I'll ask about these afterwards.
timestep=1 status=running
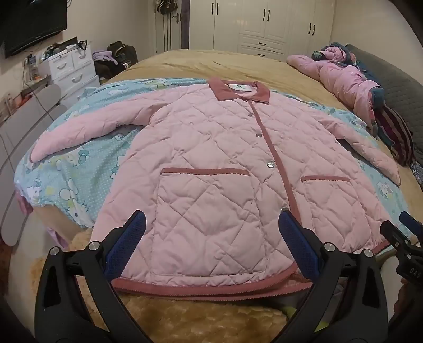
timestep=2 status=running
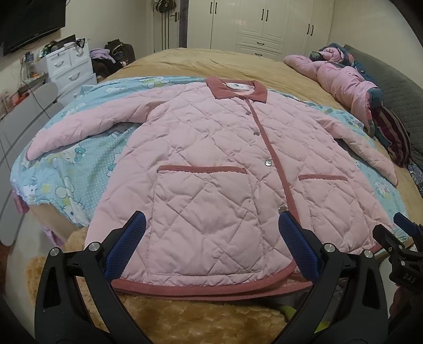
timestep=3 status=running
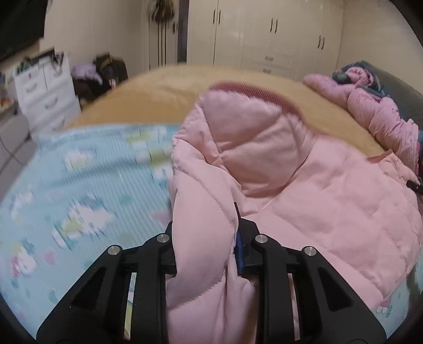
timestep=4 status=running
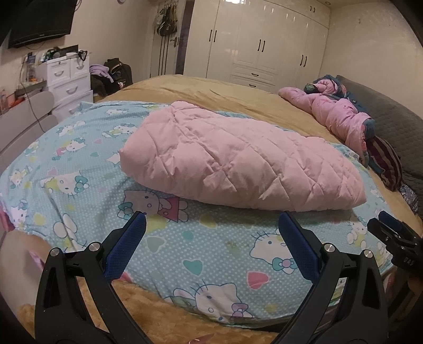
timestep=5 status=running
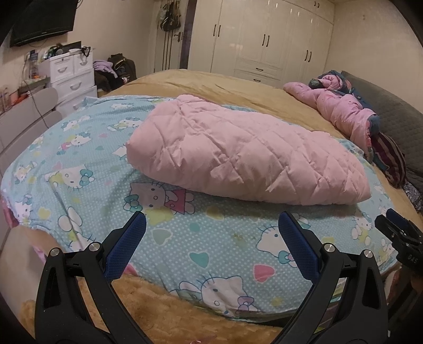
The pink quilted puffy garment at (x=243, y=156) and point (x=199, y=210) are 11.5 cm apart.
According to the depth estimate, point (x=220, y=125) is 29.5 cm from the camera.
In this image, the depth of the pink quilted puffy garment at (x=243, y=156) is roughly 25.2 cm.
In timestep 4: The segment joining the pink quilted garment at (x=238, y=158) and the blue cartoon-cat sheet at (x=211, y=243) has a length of 14.1 cm.
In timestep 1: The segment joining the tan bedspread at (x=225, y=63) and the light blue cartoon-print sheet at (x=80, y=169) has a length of 111.1 cm.
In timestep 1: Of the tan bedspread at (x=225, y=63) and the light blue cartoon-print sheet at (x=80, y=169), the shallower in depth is the light blue cartoon-print sheet.
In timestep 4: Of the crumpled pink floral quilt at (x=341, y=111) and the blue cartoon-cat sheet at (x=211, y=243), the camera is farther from the crumpled pink floral quilt.
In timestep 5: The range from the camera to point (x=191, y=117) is 32.6 cm.
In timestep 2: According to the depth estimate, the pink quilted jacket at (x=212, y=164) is 27.2 cm from the camera.
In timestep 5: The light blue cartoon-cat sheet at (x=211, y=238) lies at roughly 23.4 cm from the camera.
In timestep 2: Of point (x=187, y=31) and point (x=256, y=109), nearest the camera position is point (x=256, y=109).
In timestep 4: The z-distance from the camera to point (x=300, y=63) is 210.7 cm.
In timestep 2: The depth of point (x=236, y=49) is 213.6 cm.
